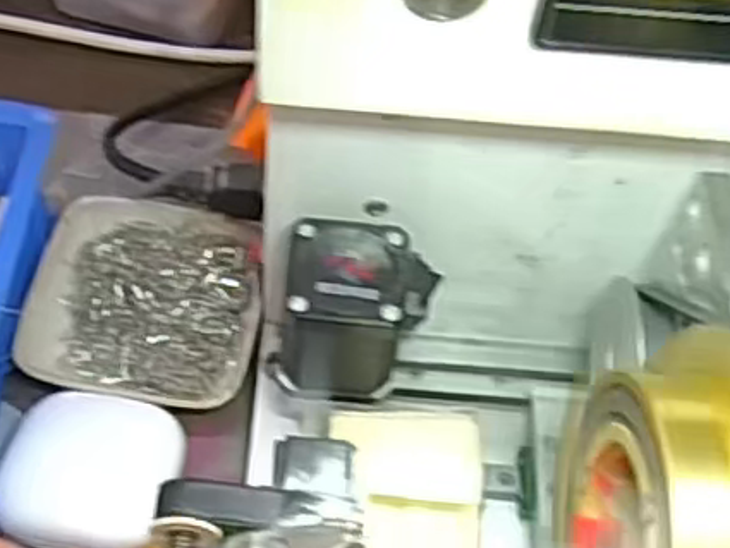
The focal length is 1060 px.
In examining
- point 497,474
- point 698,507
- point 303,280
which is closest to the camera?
point 698,507

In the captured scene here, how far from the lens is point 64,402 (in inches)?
16.27

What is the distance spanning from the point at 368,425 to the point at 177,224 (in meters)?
0.143

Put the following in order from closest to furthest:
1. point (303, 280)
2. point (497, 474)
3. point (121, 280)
point (303, 280) < point (497, 474) < point (121, 280)

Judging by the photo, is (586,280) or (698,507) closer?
(698,507)

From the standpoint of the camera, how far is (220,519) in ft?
0.946

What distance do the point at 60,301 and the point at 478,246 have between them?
0.605 feet

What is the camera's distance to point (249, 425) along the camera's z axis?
426 millimetres

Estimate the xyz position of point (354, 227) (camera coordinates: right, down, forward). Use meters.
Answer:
(-0.004, -0.016, 0.377)

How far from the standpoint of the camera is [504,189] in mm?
379

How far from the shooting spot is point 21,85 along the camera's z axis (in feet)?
1.826

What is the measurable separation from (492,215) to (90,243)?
190 mm

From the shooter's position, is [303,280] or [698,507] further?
[303,280]

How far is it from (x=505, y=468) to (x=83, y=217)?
8.54 inches

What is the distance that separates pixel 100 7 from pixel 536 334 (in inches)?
12.20

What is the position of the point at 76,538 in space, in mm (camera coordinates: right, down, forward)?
(-110, 101, 396)

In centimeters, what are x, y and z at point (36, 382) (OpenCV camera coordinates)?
(-13.9, 4.6, 43.8)

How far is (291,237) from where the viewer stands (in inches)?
14.53

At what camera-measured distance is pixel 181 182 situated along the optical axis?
439 millimetres

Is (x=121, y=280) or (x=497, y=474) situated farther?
(x=121, y=280)

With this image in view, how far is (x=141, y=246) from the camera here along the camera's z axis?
0.471 metres

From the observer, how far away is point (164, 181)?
1.434 feet

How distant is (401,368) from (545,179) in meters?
0.110
